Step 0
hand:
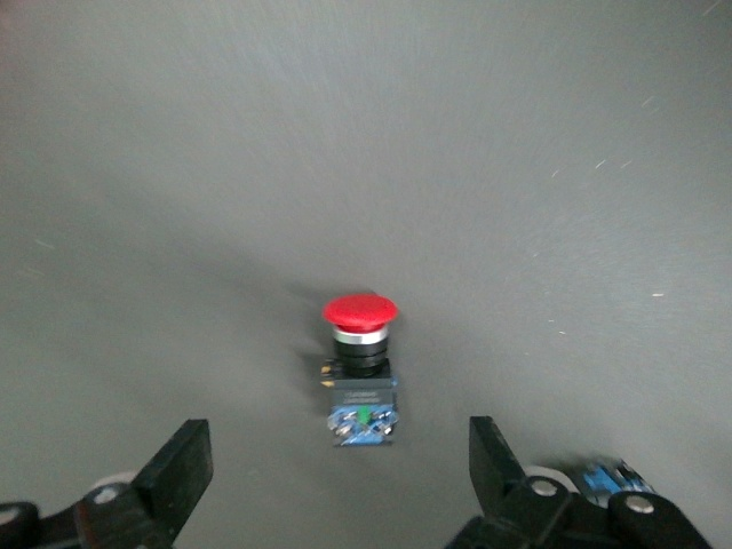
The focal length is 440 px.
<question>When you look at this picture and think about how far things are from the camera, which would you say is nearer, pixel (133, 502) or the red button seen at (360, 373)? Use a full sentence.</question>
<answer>For pixel (133, 502) versus the red button seen at (360, 373), closer to the camera is pixel (133, 502).</answer>
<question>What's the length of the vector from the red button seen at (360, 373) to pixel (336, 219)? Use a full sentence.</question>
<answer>The real-world distance between the red button seen at (360, 373) and pixel (336, 219) is approximately 84 millimetres.</answer>
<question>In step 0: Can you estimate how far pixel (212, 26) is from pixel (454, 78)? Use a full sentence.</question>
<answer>Pixel (454, 78) and pixel (212, 26) are 127 millimetres apart.</answer>
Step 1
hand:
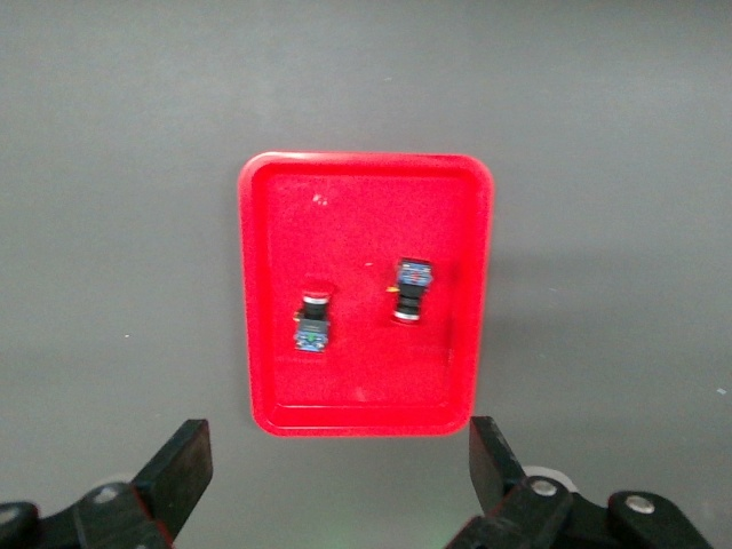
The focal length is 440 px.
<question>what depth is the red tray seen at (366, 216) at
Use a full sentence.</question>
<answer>By my estimate, the red tray seen at (366, 216) is 495 millimetres from the camera.</answer>
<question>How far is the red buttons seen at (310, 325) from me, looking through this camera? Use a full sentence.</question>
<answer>From the viewpoint of this photo, the red buttons seen at (310, 325) are 508 millimetres away.</answer>
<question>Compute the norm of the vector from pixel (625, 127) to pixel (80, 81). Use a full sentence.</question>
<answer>From pixel (625, 127) to pixel (80, 81) it is 577 millimetres.</answer>
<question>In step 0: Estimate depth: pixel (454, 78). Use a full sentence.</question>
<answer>The z-distance from the camera to pixel (454, 78) is 230 millimetres.</answer>
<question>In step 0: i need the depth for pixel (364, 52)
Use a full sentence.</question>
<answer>Along the camera's viewing axis, pixel (364, 52) is 227 millimetres out.</answer>
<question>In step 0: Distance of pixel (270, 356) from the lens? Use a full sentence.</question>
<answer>Measured from the camera, pixel (270, 356) is 259 millimetres away.</answer>
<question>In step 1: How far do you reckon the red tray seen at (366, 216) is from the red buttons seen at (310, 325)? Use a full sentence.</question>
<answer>Taking depth into account, the red tray seen at (366, 216) and the red buttons seen at (310, 325) are 139 millimetres apart.</answer>
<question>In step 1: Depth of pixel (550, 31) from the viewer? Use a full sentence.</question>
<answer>Relative to the camera, pixel (550, 31) sits at a depth of 454 millimetres.</answer>
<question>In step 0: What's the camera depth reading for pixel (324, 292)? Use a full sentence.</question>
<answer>Pixel (324, 292) appears at a camera distance of 251 millimetres.</answer>
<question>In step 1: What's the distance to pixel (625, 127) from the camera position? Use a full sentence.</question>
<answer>The camera depth at pixel (625, 127) is 482 millimetres.</answer>
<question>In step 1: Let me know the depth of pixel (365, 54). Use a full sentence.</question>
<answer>The depth of pixel (365, 54) is 452 millimetres.</answer>
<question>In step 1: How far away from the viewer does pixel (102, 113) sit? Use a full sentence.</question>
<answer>Seen from the camera, pixel (102, 113) lies at a depth of 457 millimetres.</answer>
